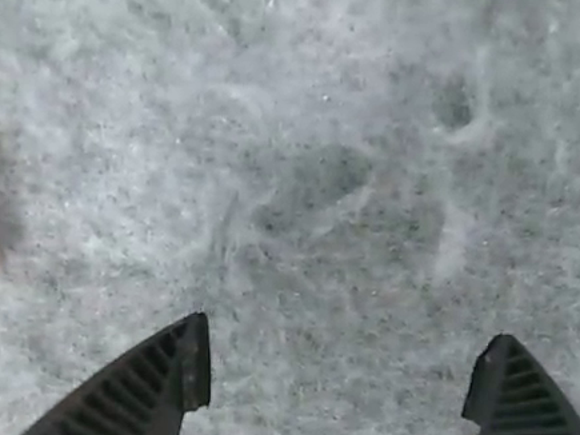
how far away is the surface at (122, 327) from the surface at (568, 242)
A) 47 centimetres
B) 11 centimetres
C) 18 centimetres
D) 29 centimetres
B)
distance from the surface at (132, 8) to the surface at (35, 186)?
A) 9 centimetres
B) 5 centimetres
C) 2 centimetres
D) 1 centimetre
B)
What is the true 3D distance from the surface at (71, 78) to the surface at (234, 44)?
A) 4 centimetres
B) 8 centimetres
A)
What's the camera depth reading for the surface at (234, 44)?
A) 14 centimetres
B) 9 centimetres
A)
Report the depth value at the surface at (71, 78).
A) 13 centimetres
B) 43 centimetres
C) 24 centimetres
A)
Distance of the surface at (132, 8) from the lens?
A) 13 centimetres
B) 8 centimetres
A)
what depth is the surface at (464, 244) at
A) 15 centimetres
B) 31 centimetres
A)
